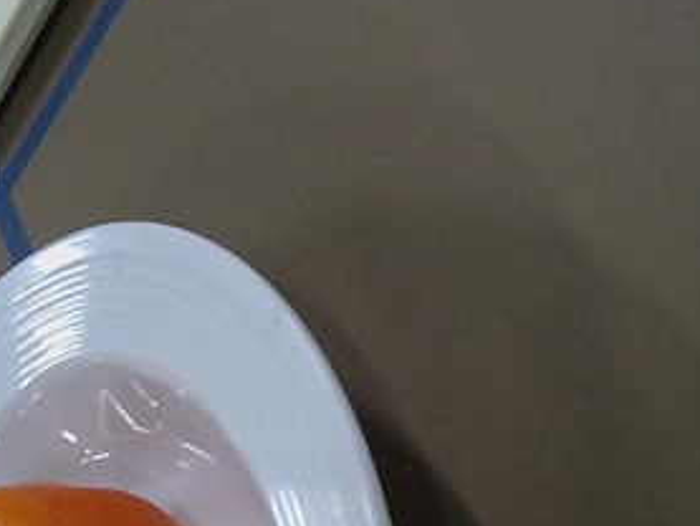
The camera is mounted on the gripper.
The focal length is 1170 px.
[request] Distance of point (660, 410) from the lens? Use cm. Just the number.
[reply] 19.5
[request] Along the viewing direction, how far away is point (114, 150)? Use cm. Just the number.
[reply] 34.3
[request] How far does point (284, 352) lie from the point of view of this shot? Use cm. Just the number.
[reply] 21.2
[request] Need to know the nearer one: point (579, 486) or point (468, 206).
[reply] point (579, 486)
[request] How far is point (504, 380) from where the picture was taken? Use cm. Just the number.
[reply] 22.0
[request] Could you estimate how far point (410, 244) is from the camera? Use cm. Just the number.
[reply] 24.7
